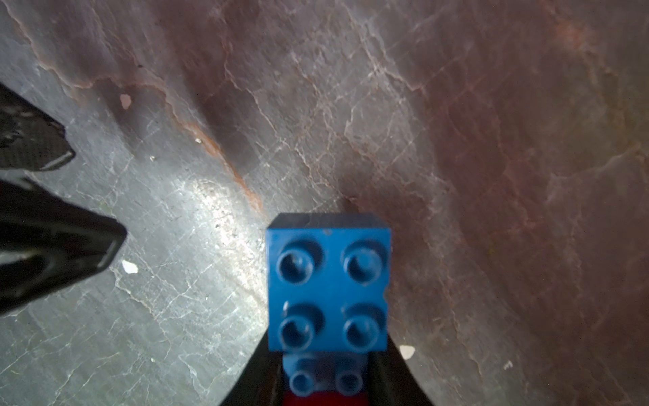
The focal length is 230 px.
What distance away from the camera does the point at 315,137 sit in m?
0.112

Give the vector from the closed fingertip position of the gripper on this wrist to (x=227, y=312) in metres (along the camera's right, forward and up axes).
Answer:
(-0.052, 0.030, -0.007)

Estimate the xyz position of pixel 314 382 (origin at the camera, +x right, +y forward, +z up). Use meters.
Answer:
(-0.002, 0.066, -0.050)

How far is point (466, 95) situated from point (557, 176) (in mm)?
62

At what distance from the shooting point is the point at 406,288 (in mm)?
124

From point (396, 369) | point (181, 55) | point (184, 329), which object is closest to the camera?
point (396, 369)

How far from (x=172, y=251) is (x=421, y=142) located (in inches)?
5.44

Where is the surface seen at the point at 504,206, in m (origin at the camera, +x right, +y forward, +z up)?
(0.095, 0.118, -0.004)

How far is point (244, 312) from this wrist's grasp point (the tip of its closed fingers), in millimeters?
53

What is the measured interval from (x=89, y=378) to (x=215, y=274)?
0.318 feet

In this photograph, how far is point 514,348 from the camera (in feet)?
0.424

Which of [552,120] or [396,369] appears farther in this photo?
[552,120]

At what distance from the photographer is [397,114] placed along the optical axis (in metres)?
0.111

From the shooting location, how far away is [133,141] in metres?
0.112

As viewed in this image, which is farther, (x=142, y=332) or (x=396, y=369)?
(x=142, y=332)

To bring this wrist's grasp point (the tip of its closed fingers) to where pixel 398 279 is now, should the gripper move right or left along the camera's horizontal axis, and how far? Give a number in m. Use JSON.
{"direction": "right", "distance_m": 0.041}

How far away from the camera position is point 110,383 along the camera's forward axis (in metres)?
0.132

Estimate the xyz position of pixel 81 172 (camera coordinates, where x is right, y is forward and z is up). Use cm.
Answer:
(-12.0, 11.4, 1.3)

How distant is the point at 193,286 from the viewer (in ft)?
0.404

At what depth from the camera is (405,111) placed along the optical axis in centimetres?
11.1

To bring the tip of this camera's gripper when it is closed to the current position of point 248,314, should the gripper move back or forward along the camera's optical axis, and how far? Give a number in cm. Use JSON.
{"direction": "forward", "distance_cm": 3.1}

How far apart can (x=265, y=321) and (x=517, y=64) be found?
0.575 feet

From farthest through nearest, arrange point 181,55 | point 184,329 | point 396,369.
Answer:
point 184,329
point 181,55
point 396,369

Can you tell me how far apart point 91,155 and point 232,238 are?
79 millimetres

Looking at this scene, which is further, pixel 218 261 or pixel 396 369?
pixel 218 261

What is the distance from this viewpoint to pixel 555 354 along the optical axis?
130 millimetres

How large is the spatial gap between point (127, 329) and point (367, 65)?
18.2 centimetres
